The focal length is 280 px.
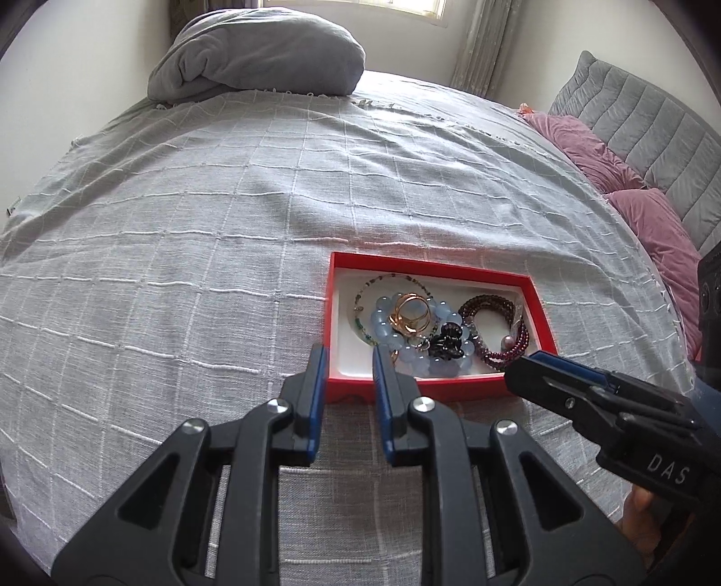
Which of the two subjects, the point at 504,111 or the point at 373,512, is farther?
the point at 504,111

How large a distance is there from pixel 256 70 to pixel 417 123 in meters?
0.407

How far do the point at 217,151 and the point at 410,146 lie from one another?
34.3 centimetres

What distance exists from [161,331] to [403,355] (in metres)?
0.192

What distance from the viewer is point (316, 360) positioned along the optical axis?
0.108 meters

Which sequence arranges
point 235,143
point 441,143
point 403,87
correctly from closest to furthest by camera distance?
point 235,143 < point 441,143 < point 403,87

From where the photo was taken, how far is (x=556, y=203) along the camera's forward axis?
46.2cm

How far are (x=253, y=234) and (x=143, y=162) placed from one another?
0.280 metres

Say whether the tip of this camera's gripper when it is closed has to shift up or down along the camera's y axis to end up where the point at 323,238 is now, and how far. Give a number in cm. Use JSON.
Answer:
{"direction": "up", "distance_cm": 8.0}

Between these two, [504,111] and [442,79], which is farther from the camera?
[442,79]

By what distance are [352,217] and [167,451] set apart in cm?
27.6

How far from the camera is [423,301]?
0.190 meters

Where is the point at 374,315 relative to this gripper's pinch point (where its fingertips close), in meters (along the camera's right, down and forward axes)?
(0.017, -0.014, 0.053)

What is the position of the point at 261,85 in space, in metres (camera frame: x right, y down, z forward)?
(-0.215, -0.489, 0.532)

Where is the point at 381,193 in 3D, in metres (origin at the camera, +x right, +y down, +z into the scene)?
(0.042, -0.116, 0.341)

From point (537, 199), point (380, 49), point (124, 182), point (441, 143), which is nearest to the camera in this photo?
point (124, 182)

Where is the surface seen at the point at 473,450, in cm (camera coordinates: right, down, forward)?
(3.5, 4.7, 6.2)

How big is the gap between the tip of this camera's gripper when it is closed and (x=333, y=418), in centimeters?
7.4

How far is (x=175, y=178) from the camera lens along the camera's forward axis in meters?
0.313

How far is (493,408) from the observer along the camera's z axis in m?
0.189

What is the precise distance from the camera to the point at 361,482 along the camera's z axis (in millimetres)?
150

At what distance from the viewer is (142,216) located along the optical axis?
10.45 inches

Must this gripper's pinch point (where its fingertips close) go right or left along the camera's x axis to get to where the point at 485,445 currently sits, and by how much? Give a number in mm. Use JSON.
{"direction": "right", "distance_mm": 39}

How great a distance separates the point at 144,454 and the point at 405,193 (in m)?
0.394

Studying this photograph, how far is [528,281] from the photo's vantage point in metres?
0.209

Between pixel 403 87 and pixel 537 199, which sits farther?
pixel 403 87

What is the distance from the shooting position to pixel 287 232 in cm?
27.8
